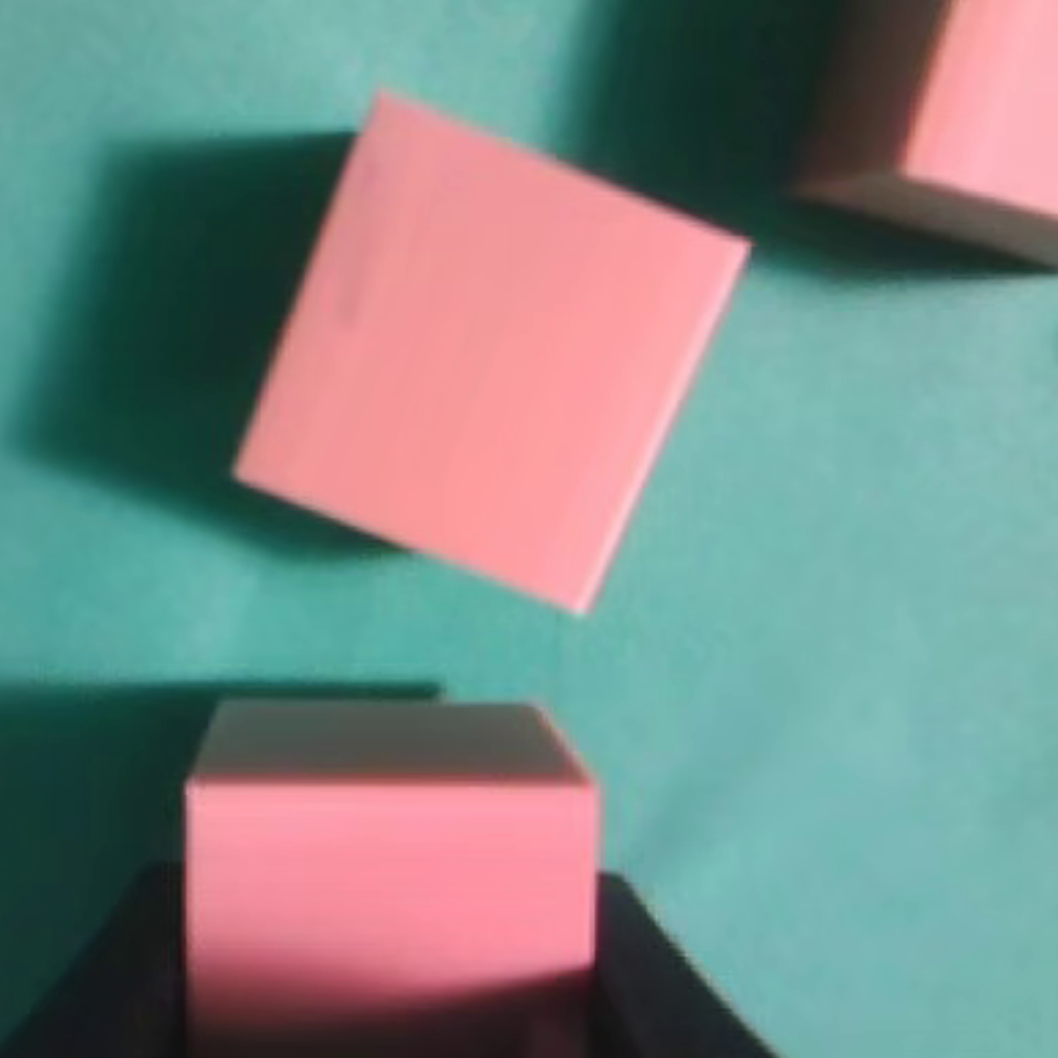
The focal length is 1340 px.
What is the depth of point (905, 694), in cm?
13.9
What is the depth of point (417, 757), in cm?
10.8
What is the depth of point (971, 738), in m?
0.14
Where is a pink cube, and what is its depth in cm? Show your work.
Position in the image: (500, 330)
Opposite edges: (405, 547), (564, 167)
Size in the image = √((564 - 405)² + (547 - 167)²) = 412 px
True size ≈ 3.1 cm
Distance = focal length · true size / size in the image = 1340 · 3.1 / 412 = 10.1 cm
